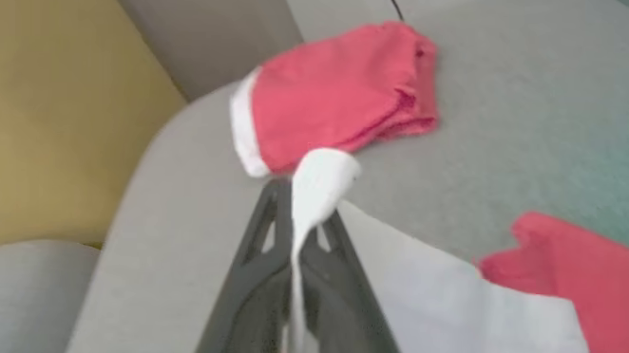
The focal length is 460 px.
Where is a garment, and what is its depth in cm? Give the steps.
Position in the image: (341, 93)
Endpoints: (230, 125), (434, 67)
Span in the image = sqrt((434 - 230)**2 + (125 - 67)**2) = 212 px
Physical span ~ 17.3 cm
Distance = focal length * physical span / span in the image = 460 * 17.3 / 212 = 37.5 cm
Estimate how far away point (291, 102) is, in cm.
37.6
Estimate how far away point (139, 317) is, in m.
0.337
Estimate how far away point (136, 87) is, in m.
0.689
